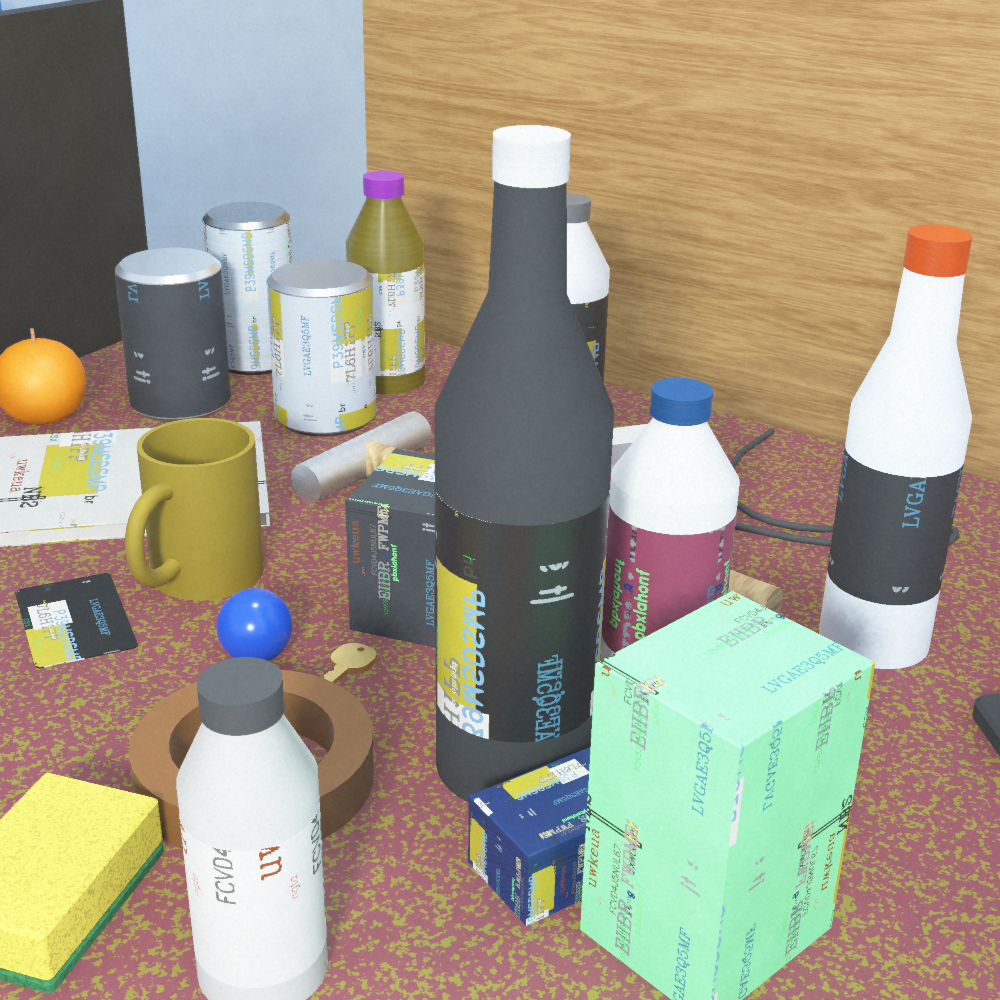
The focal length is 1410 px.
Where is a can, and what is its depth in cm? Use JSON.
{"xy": [322, 346], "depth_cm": 97.4}
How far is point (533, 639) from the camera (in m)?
0.607
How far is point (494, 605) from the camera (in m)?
0.600
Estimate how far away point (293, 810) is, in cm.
50.6
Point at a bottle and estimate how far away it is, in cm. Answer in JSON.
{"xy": [520, 495], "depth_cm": 57.4}
